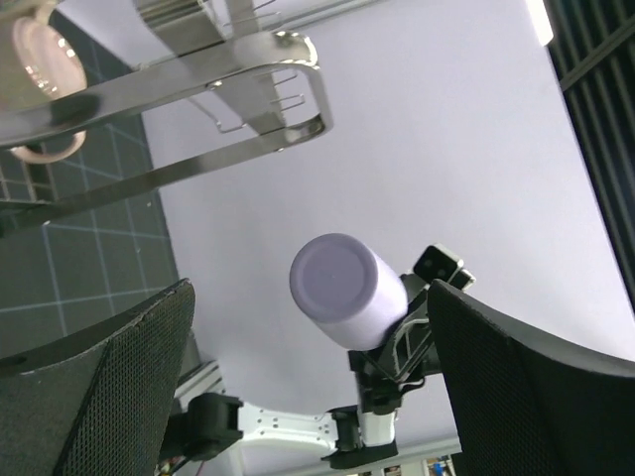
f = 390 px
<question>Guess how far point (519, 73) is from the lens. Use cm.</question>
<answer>86.0 centimetres</answer>
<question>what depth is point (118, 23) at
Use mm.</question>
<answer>777 millimetres</answer>
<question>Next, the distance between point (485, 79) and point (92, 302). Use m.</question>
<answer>0.893 metres</answer>
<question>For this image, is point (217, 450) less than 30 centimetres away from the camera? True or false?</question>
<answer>False</answer>
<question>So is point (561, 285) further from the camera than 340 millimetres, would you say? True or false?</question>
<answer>True</answer>
